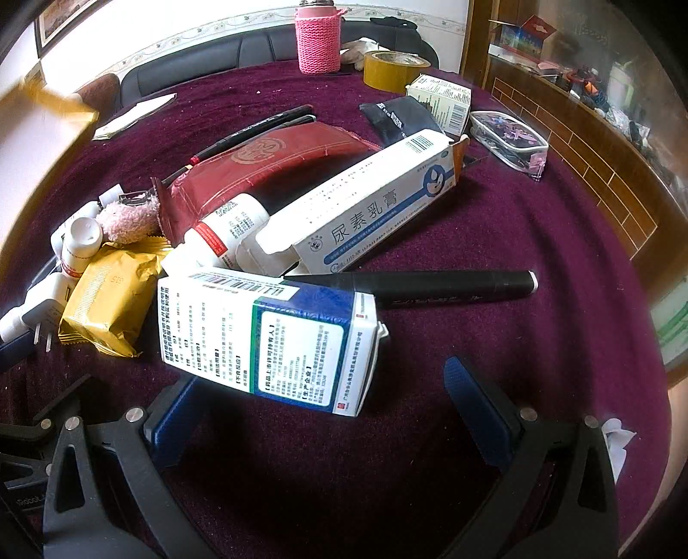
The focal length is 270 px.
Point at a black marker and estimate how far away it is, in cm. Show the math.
Location: (430, 285)
Edge pixels: (410, 271), (411, 306)
Apparent size = √((411 − 410)² + (306 − 271)²) = 35 px
Real size ≈ 1.8 cm
Depth = focal length × real size ÷ apparent size = 270 × 1.8 ÷ 35 = 13.9 cm
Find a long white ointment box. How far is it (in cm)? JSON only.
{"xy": [366, 206], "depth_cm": 13.2}
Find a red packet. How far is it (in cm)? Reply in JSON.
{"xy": [275, 163], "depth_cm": 15.8}
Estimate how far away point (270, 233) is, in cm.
12.4
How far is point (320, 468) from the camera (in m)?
0.088
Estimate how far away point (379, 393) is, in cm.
10.6
